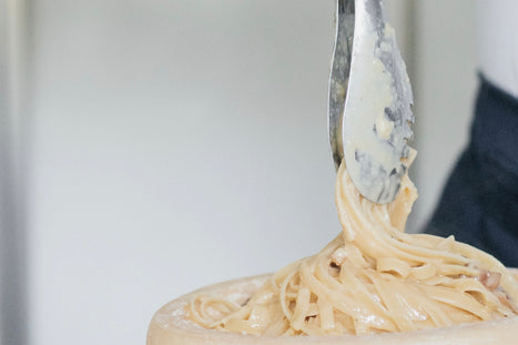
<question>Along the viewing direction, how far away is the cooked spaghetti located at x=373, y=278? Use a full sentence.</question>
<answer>From the lens, the cooked spaghetti located at x=373, y=278 is about 45.0 inches away.</answer>
